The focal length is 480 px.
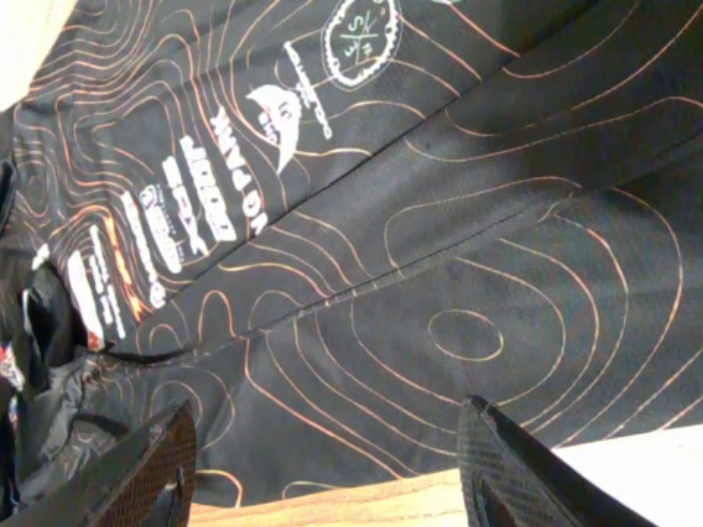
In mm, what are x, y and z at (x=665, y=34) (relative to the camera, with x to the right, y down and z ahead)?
(88, -64, 137)

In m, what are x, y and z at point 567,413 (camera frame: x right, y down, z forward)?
(0.073, 0.051, 0.165)

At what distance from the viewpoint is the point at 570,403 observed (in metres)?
0.164

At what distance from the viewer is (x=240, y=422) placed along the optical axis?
267mm

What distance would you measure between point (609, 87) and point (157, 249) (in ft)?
0.867

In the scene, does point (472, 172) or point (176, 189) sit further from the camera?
point (176, 189)

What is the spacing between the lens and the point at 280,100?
23.2cm

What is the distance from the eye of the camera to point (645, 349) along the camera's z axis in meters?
0.151

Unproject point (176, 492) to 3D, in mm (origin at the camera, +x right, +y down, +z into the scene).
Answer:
(-31, 40, 82)

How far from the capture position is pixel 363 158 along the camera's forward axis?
0.207 meters

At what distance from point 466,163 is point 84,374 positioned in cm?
36.7

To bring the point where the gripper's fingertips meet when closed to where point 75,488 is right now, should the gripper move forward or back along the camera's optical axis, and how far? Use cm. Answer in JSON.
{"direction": "back", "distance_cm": 3.6}

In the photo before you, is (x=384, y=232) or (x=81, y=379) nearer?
(x=384, y=232)

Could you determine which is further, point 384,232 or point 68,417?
point 68,417

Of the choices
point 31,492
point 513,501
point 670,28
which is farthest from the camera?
point 31,492

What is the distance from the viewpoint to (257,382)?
25.7 centimetres

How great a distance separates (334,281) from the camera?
0.218 meters

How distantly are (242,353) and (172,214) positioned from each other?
0.102 metres

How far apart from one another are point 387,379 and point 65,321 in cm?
33.0

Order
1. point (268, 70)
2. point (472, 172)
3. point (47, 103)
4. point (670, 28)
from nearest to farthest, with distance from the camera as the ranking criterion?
point (670, 28) < point (472, 172) < point (268, 70) < point (47, 103)

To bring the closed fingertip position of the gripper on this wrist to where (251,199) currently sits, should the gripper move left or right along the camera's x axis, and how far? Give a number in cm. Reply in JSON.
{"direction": "left", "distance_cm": 4.8}

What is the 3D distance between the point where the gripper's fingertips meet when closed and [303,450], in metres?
0.158

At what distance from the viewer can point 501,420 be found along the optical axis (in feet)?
0.270

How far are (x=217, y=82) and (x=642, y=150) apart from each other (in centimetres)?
20.7

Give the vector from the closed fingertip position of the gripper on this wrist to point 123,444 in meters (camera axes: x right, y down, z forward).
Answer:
(-0.029, -0.007, -0.024)

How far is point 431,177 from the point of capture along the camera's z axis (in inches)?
7.27

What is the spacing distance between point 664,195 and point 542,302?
0.159ft
